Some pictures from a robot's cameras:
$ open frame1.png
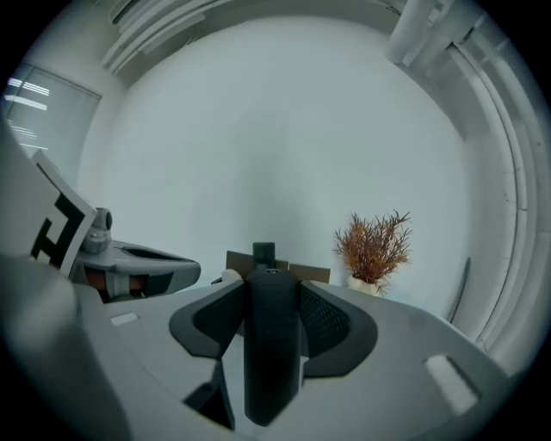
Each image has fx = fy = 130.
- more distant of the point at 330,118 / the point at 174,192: point at 174,192
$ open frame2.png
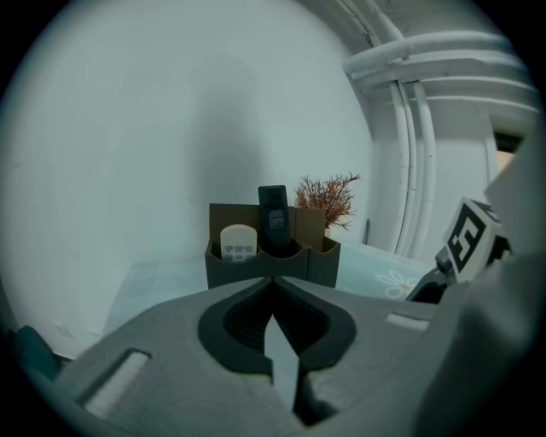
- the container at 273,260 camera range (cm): 19.1
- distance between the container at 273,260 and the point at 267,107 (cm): 49.3
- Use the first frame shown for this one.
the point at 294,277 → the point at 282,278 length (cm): 1.1
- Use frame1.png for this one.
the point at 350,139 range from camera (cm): 39.7
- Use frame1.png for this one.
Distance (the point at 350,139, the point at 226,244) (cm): 61.5
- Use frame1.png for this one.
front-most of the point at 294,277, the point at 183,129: point at 294,277
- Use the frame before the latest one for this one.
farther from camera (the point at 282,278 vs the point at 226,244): point at 226,244
